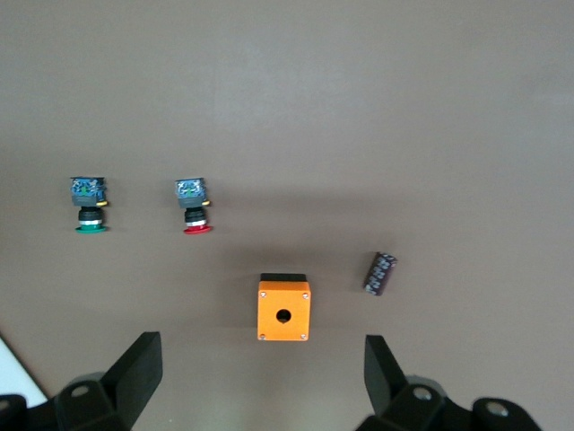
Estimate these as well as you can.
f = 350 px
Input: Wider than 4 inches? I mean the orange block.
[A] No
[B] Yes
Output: [A]
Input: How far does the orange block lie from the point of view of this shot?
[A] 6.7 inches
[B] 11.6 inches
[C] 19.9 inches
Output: [C]
